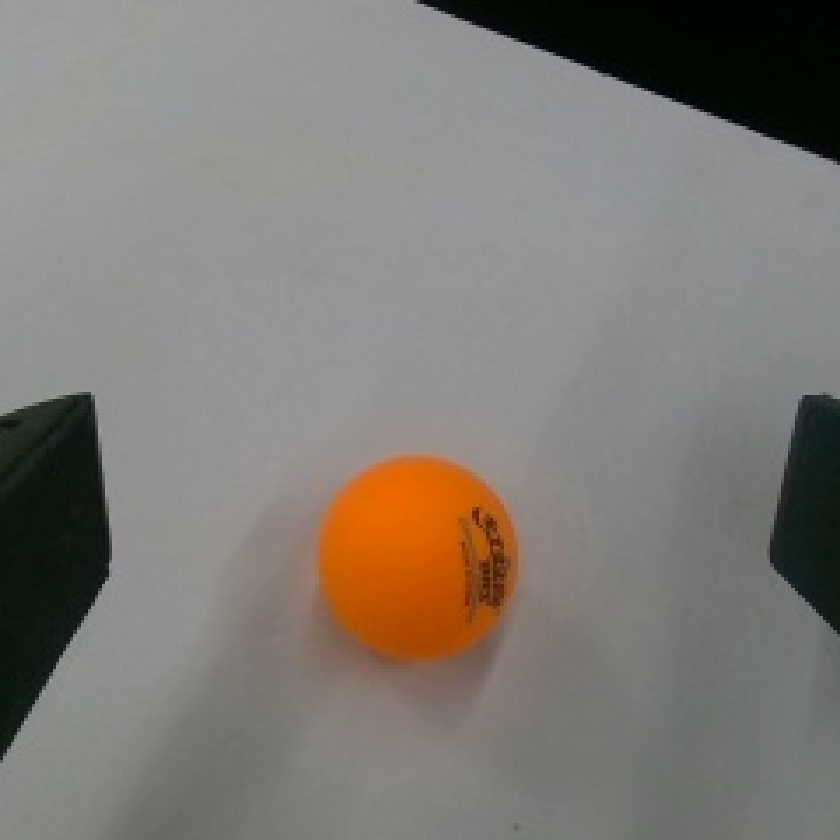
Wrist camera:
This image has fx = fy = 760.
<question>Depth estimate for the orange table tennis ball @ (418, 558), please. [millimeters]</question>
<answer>136 mm.</answer>
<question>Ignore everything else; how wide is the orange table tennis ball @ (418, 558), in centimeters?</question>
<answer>Looks like 3.7 cm.</answer>
